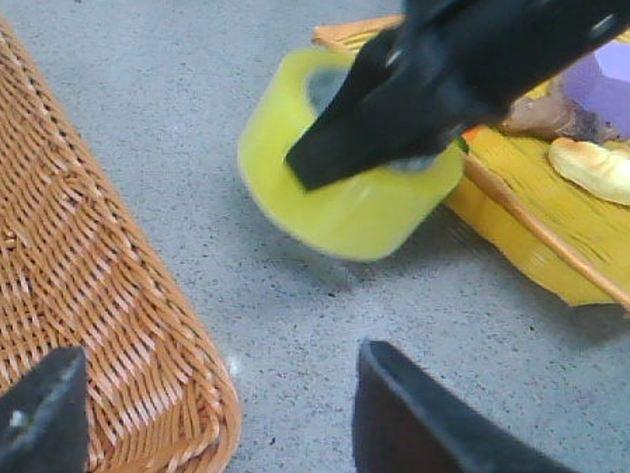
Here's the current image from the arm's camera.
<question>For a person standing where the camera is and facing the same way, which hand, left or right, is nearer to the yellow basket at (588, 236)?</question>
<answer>Right.</answer>
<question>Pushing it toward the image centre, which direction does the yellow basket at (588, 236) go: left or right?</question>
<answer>Left.</answer>
